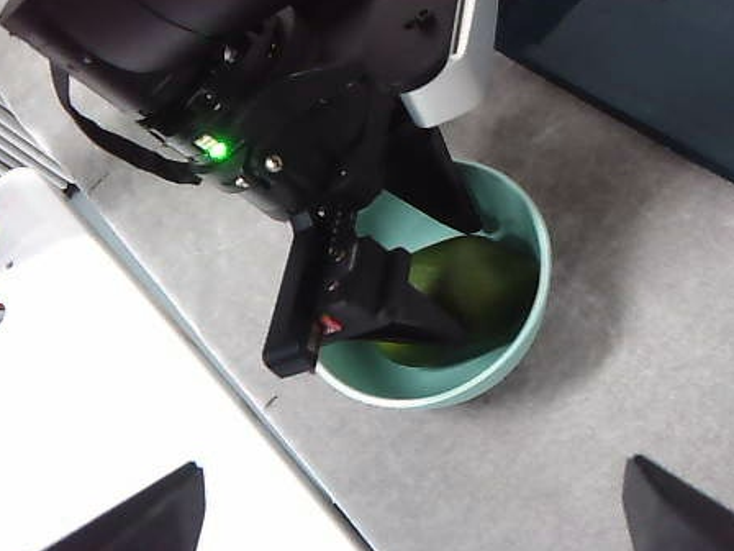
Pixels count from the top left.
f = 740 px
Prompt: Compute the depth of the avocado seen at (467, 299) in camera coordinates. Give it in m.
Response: I'd say 0.317 metres.

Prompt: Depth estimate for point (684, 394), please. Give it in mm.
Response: Close to 310 millimetres.

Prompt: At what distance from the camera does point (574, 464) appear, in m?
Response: 0.317 metres.

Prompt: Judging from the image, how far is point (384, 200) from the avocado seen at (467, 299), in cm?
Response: That's roughly 9.1 centimetres.

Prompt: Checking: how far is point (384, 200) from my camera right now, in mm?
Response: Estimated at 385 millimetres.

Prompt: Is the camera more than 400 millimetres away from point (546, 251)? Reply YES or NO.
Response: NO.

